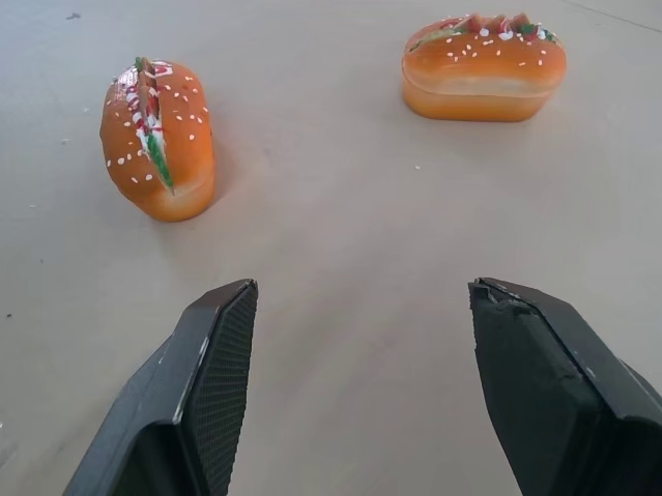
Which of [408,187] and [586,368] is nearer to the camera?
[586,368]

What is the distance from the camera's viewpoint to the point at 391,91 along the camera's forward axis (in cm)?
23.9

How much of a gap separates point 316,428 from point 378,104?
182 mm

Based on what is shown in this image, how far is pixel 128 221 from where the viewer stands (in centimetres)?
19.0

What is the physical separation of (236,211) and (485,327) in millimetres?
133

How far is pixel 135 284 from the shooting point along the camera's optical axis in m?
0.171

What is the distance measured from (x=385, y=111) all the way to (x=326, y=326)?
13.9cm

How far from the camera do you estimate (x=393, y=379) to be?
4.98 inches

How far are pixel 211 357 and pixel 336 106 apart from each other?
0.194 meters

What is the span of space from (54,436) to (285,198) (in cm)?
12.8

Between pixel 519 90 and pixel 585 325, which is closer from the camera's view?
pixel 585 325

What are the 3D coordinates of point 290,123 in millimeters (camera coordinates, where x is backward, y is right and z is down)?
(-223, -22, -68)

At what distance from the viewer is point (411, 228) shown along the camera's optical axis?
0.182 meters

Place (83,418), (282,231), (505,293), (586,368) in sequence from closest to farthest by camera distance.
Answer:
(586,368)
(505,293)
(83,418)
(282,231)

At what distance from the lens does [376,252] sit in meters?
0.173

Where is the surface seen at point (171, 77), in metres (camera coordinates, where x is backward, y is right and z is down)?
(-0.184, -0.073, -0.078)

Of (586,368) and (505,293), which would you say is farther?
(505,293)

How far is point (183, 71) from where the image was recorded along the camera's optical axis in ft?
0.630

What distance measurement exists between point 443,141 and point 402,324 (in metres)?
0.117

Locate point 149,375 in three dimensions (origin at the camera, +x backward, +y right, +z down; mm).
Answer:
(-63, -28, 20)

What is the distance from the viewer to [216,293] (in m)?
0.086

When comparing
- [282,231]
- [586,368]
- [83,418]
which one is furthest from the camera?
[282,231]

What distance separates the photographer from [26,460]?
130 mm
